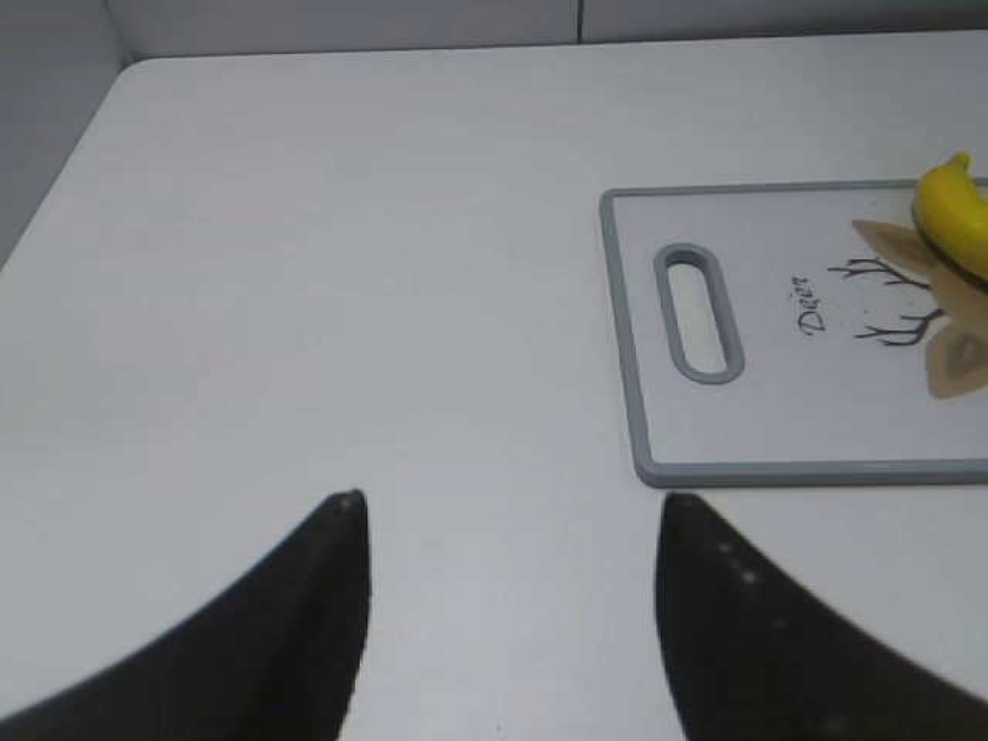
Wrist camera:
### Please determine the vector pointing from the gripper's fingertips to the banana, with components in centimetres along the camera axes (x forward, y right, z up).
(33.4, 26.5, 11.7)

